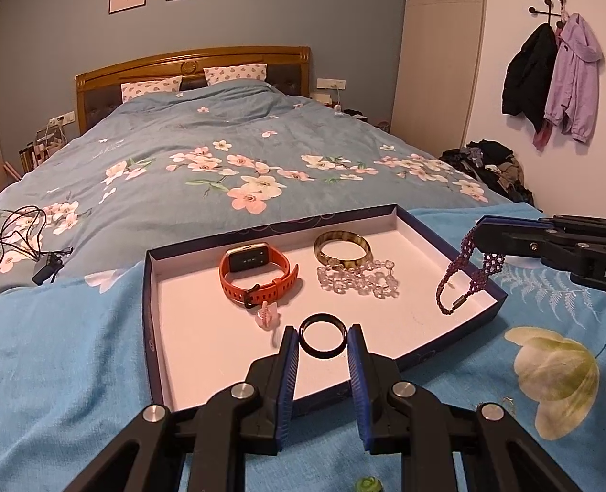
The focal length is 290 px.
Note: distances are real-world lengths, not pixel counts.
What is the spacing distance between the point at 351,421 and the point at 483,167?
169.2 cm

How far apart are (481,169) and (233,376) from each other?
5.597 ft

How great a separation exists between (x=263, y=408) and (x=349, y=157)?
3.002 feet

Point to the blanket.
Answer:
[55, 358]

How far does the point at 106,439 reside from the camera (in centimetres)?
13.2

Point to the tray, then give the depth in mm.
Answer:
[382,322], 240 mm

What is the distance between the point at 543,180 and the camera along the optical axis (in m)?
1.233

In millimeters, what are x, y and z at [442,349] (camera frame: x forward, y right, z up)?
(211, 113, -85)

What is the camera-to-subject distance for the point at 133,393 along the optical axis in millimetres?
166

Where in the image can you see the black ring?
(321, 335)

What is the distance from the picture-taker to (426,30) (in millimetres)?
1764

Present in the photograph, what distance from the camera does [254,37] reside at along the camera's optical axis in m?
1.784

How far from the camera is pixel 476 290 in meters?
0.172

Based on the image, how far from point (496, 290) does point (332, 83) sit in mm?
2399

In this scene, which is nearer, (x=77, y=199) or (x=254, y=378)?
(x=254, y=378)

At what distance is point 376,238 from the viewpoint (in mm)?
347

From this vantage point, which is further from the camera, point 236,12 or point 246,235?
point 236,12

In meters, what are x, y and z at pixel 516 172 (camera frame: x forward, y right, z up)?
(1.352, 1.239, 0.452)

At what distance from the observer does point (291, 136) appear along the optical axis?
1.082 meters

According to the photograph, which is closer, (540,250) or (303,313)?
(540,250)
